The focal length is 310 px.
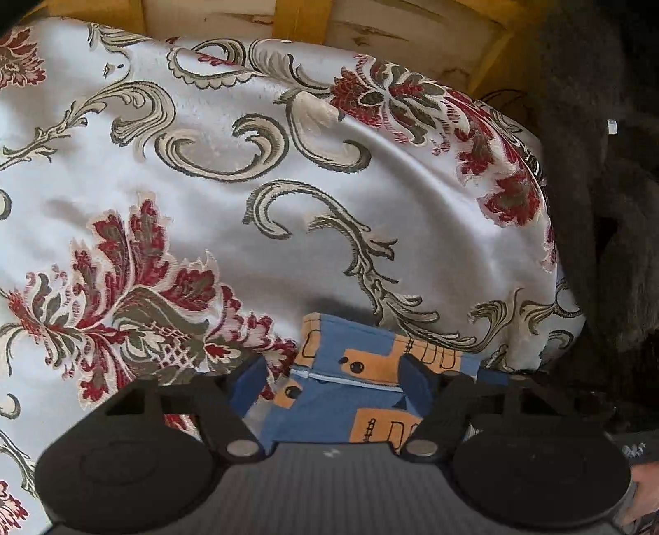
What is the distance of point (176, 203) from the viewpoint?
0.424ft

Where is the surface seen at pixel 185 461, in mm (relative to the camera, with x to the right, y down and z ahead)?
(-29, 35, 48)

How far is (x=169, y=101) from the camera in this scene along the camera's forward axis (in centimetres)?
13.3

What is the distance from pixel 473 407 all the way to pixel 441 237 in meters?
0.095

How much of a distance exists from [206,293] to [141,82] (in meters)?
0.147

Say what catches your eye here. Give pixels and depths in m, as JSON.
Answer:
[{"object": "pants", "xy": [350, 387], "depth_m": 0.153}, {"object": "white satin cloth", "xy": [255, 197], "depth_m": 0.132}]

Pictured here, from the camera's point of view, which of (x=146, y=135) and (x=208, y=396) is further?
(x=146, y=135)

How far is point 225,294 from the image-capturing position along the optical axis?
15.1 centimetres

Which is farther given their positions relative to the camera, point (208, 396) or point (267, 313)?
point (267, 313)

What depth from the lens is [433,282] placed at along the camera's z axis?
0.556 feet

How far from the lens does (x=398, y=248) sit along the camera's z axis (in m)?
0.158

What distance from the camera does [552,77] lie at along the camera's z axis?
4.29 inches

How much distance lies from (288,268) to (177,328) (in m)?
0.067

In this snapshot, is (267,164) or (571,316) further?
(571,316)

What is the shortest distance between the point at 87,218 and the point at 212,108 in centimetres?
9.3

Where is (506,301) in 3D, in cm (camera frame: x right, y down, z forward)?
(10.3, 1.0, 16.1)

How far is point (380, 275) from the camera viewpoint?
0.547 ft

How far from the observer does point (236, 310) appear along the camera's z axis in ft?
0.503
